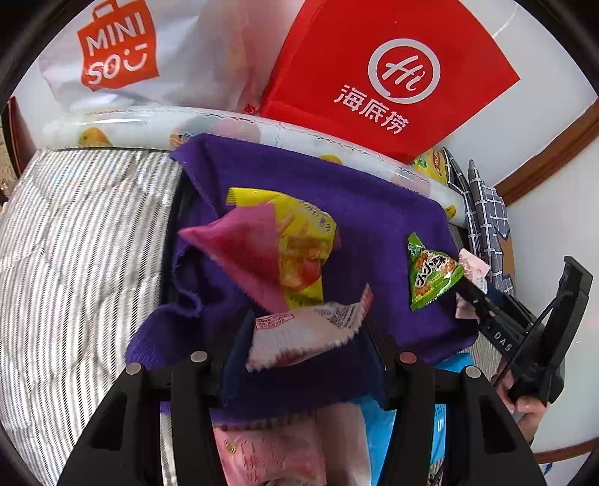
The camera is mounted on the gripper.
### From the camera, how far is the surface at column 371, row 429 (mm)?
103 millimetres

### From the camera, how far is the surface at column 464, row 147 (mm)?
391 millimetres

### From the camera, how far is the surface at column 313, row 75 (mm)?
184 millimetres

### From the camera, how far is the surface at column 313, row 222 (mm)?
134 millimetres

